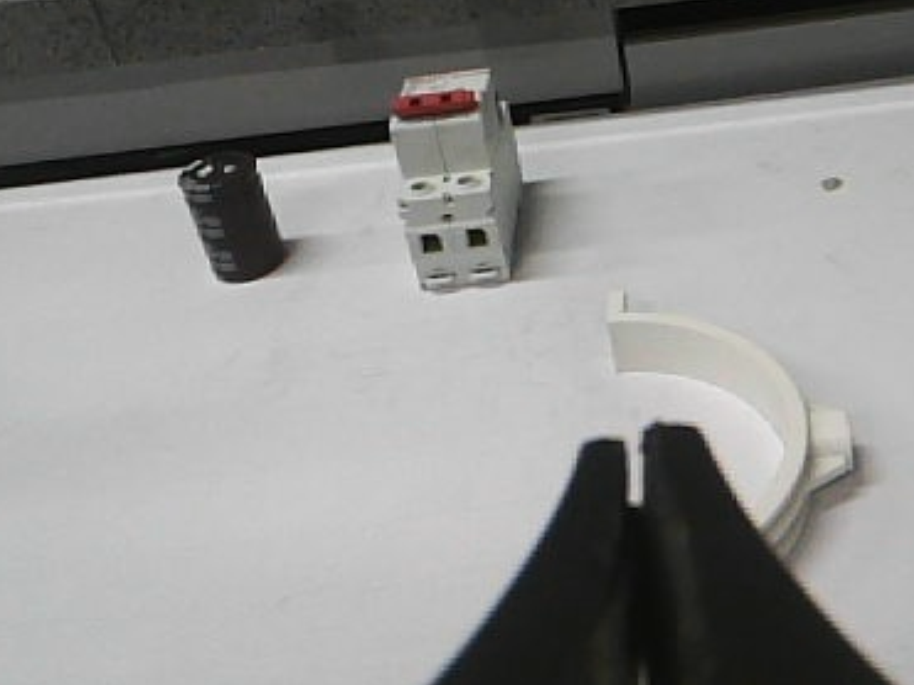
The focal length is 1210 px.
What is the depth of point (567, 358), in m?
0.424
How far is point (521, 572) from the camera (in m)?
0.086
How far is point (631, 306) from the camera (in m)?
0.446
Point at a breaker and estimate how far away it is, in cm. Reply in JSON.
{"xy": [454, 139], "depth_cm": 45.4}
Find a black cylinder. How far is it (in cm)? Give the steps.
Location: (225, 193)
Endpoints: (211, 155), (252, 279)
Span in the image = √((252 − 211)² + (279 − 155)²) = 131 px
Actual span ≈ 5.2 cm
Distance = focal length × actual span / span in the image = 1210 × 5.2 / 131 = 48.0 cm
